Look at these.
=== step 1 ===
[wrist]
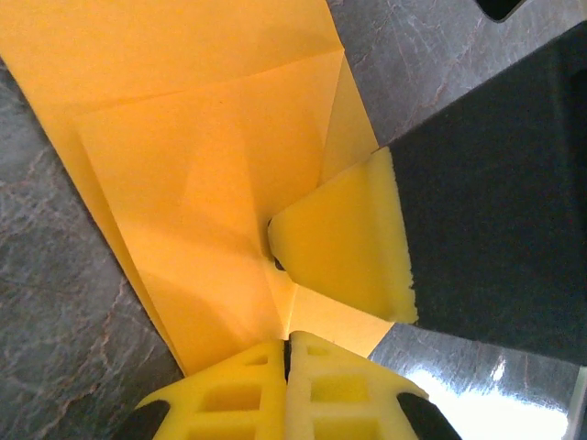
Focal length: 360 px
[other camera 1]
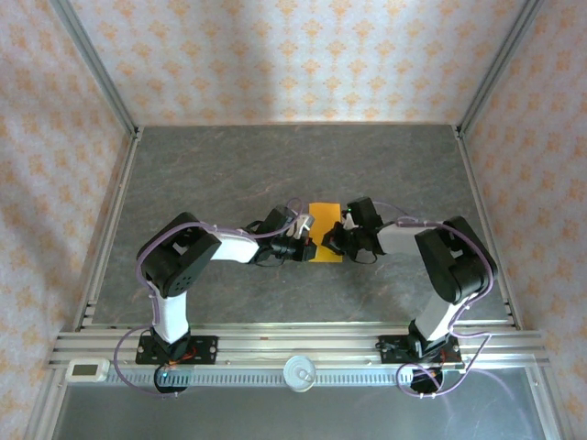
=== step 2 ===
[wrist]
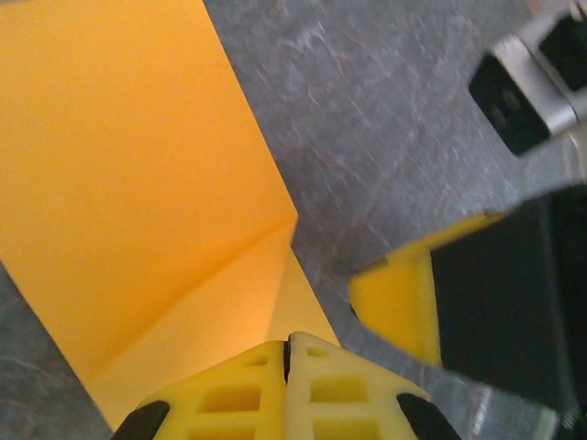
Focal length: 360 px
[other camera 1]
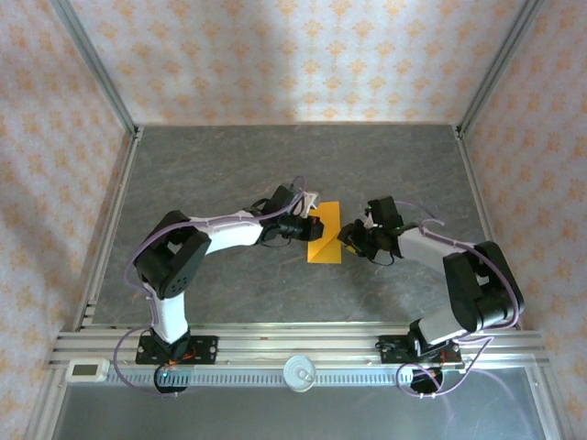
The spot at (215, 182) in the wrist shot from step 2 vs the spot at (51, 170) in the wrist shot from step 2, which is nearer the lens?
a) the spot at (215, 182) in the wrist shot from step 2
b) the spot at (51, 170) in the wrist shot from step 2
b
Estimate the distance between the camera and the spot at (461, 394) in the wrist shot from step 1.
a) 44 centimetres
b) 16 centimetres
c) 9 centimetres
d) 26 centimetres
b
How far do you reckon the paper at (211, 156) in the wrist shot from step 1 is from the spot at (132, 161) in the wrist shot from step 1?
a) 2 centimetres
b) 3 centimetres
a
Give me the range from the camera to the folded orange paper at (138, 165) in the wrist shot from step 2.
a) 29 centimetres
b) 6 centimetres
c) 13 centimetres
c
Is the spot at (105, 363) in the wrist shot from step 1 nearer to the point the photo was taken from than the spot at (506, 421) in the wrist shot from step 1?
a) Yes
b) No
a
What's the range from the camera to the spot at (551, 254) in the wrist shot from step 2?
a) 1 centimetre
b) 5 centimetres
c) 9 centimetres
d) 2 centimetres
c
